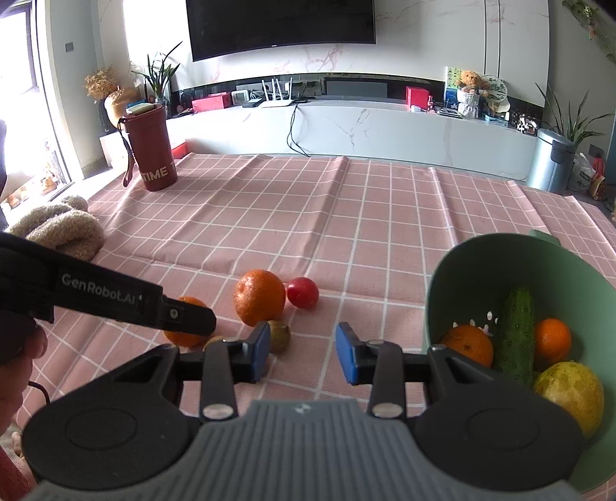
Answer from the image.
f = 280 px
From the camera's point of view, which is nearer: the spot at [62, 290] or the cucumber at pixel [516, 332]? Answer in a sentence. In this photo, of the spot at [62, 290] and the cucumber at pixel [516, 332], the one closer to the camera is the spot at [62, 290].
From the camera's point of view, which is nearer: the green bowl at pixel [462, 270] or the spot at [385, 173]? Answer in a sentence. In this photo, of the green bowl at pixel [462, 270] and the spot at [385, 173], the one closer to the camera is the green bowl at pixel [462, 270].
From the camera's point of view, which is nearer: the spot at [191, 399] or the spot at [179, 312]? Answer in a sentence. In this photo, of the spot at [191, 399] and the spot at [179, 312], the one closer to the camera is the spot at [179, 312].
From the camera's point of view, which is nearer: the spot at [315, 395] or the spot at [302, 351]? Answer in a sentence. In this photo, of the spot at [315, 395] and the spot at [302, 351], the one closer to the camera is the spot at [315, 395].
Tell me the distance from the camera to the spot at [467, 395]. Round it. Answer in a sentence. Looking through the camera, the spot at [467, 395] is about 0.06 m away.
